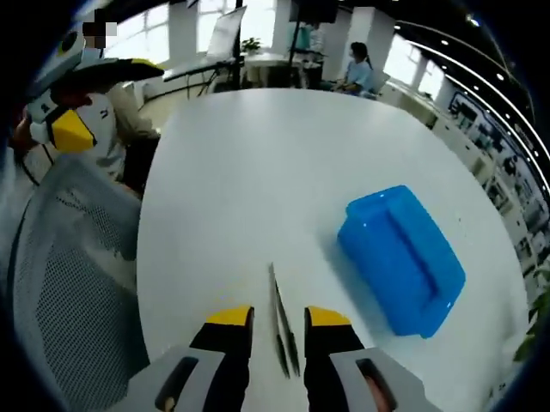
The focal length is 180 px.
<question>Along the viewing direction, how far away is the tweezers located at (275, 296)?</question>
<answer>Roughly 16.7 cm.</answer>
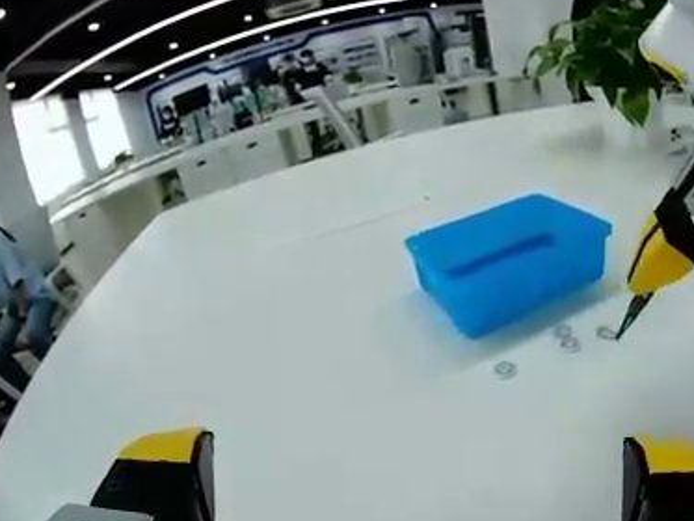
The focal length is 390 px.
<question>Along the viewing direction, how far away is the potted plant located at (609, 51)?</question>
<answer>Roughly 49.6 cm.</answer>
